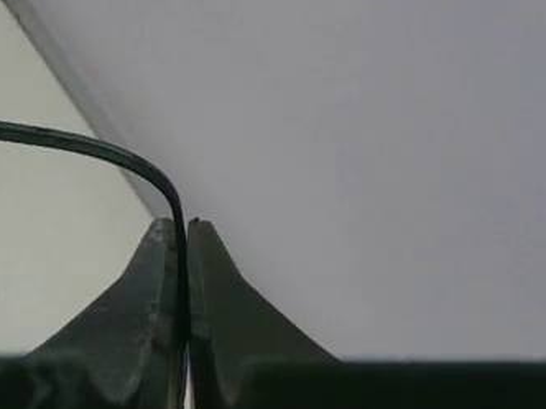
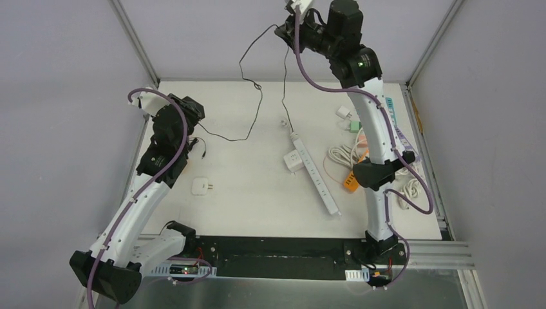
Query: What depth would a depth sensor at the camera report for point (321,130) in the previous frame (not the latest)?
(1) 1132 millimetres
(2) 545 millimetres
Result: 2
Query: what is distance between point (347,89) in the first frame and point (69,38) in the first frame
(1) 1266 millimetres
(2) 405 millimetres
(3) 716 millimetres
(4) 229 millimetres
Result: 2
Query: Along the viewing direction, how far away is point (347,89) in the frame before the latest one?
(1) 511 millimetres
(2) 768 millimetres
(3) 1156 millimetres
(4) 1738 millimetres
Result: 1
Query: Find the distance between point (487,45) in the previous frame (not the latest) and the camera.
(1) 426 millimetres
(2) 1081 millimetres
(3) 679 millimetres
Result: 1
